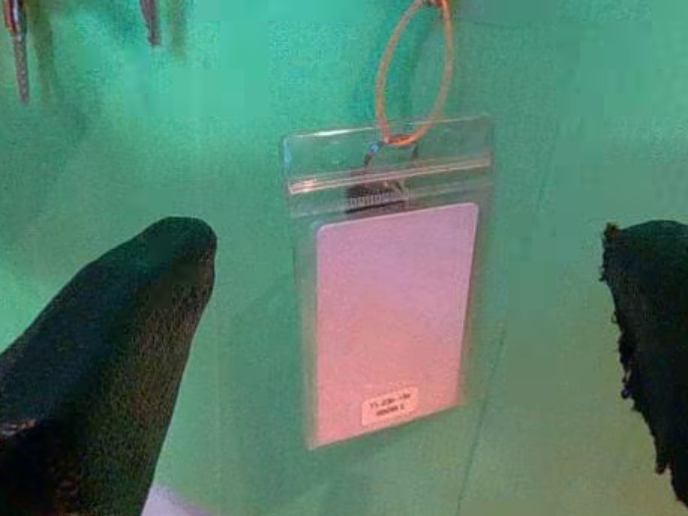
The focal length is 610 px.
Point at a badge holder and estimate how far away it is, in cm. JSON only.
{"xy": [388, 219], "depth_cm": 16.4}
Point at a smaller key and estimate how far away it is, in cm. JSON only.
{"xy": [15, 23], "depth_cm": 25.3}
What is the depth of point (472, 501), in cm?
22.3
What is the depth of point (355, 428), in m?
0.19
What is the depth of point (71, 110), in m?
0.26
